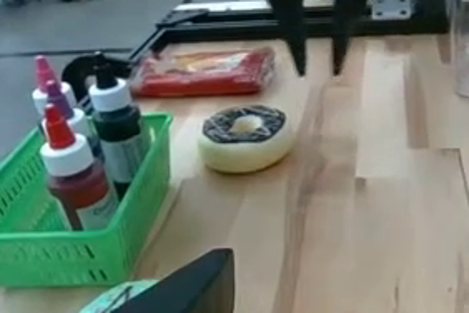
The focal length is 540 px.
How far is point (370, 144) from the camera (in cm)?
48.1
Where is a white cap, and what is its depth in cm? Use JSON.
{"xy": [70, 160], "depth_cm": 31.5}
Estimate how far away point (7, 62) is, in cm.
313.0
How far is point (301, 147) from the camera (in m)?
0.48
